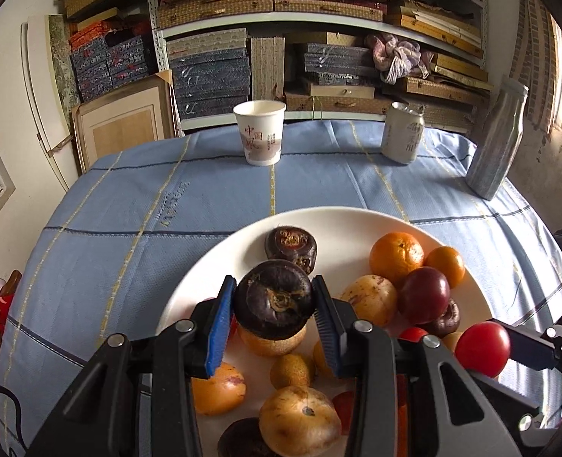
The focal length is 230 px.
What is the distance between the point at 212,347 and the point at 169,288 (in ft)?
0.472

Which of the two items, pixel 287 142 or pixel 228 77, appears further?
pixel 228 77

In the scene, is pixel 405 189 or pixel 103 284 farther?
pixel 405 189

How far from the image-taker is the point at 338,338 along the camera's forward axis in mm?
74

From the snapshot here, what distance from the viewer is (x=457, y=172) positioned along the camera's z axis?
32.8cm

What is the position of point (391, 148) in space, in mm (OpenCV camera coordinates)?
(175, -126, 325)

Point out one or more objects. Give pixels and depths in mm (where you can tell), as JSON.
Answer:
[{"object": "white plate", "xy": [333, 214], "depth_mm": 208}, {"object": "red tomato", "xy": [483, 349]}, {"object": "dark brown fruit", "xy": [274, 307], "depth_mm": 102}, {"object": "drink can", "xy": [403, 132], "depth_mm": 297}, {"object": "purple plum", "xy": [424, 295], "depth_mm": 123}, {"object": "tall silvery bottle", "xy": [498, 142]}]

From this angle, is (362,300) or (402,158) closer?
(362,300)

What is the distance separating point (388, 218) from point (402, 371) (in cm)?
15.8

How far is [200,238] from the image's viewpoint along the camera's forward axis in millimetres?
233

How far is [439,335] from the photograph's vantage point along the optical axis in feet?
0.419

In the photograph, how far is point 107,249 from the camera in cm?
21.9

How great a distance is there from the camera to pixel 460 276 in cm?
14.4

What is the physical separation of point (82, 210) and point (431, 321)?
1.465 feet

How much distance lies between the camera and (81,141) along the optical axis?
0.855m

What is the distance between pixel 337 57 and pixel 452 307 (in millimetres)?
1169

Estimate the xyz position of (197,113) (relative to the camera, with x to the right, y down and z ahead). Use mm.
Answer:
(-431, -596, 1047)

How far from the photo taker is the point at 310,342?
15.0cm
